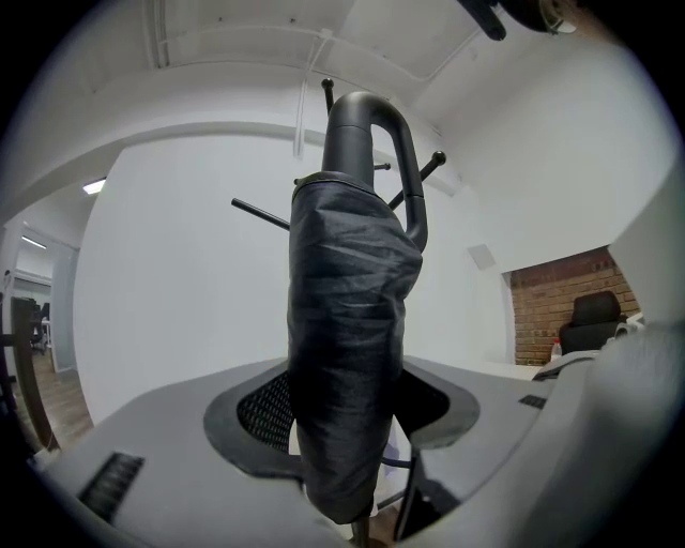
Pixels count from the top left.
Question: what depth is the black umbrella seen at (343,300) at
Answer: 7.0cm

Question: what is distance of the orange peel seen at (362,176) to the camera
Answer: The camera can't see the orange peel from here.

